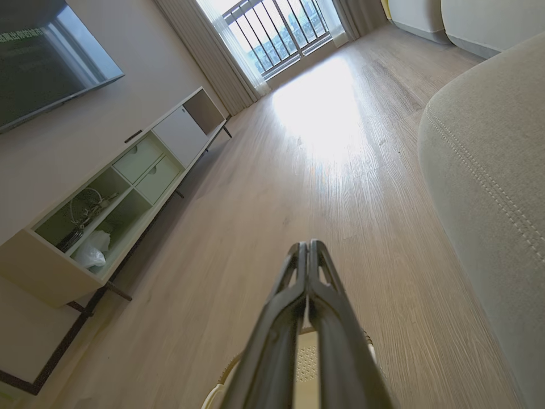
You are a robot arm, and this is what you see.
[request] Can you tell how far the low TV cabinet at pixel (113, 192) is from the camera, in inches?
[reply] Depth: 61.6 inches.
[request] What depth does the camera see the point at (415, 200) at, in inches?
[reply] Its depth is about 28.9 inches.
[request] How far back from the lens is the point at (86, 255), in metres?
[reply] Maybe 1.284 metres.
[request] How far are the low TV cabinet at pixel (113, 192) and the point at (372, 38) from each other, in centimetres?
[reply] Somewhere around 247.4 centimetres.
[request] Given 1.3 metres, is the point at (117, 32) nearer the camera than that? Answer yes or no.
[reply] No.
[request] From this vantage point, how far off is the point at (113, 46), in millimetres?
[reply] About 2257 millimetres from the camera.
